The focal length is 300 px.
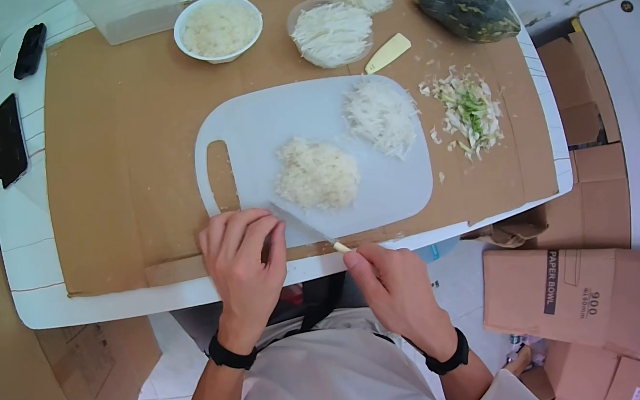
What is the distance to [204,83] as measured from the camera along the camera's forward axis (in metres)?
0.352

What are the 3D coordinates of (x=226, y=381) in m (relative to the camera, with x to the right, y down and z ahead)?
(-0.108, 0.224, 0.303)

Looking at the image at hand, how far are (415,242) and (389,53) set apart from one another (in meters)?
0.287

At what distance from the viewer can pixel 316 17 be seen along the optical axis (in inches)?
13.54

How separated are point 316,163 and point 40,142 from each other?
0.416 m

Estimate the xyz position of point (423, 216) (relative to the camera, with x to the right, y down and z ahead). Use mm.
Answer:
(154, 21, 419)

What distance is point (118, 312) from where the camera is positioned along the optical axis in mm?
312

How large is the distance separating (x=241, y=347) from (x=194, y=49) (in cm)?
38.0

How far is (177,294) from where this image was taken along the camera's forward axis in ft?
1.095

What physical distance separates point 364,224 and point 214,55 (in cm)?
28.9

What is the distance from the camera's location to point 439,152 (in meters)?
0.428

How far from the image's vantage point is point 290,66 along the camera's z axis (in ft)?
1.263

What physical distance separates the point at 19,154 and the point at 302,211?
0.452 m

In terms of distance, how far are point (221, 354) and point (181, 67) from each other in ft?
1.251

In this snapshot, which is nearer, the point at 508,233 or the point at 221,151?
the point at 221,151

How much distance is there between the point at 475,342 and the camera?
1.224 metres

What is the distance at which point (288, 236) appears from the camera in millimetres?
367

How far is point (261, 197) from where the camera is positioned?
0.362m

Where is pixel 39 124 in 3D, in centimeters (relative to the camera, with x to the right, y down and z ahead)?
(-42.0, -13.5, 29.1)

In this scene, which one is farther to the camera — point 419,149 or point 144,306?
point 419,149

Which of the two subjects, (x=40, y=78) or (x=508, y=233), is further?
(x=508, y=233)
